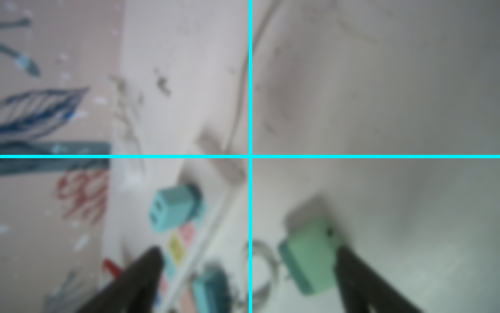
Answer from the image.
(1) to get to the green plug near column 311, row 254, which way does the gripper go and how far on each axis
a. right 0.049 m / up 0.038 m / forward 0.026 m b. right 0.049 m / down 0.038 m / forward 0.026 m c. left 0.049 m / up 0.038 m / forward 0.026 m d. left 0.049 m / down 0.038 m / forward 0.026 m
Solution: b
